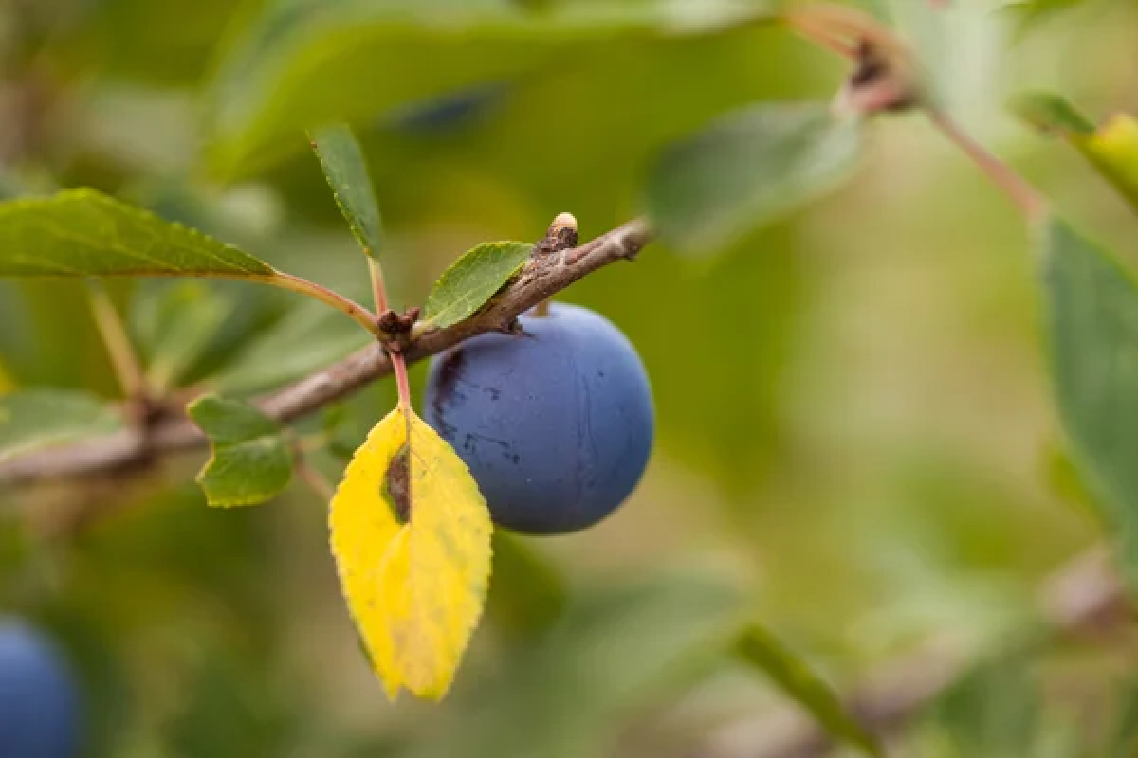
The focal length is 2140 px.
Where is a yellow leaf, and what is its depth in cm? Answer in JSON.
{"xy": [412, 554], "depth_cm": 13.5}
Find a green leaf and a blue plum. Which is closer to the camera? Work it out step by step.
Green leaf: at (748, 173), depth: about 21.3 cm
Blue plum: at (547, 419), depth: about 15.0 cm
Comparison: 15.0 < 21.3
Closer: blue plum
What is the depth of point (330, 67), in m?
0.202
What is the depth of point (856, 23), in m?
0.203
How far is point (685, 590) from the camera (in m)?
0.237
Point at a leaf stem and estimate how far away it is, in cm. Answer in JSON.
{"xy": [323, 298], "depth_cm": 15.0}
